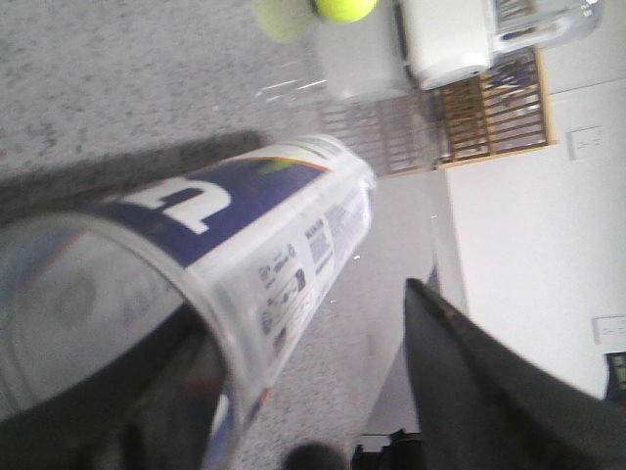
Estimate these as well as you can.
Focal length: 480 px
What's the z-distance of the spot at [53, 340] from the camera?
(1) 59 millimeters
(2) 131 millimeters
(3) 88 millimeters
2

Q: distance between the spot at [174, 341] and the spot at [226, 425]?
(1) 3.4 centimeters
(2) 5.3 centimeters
1

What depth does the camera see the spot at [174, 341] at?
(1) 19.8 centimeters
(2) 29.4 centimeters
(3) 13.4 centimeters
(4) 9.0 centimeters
4

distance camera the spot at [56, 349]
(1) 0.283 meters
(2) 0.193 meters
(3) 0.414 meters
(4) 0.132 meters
4

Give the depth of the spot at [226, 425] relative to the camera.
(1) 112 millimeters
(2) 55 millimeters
1

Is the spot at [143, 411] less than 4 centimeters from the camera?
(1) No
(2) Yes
1

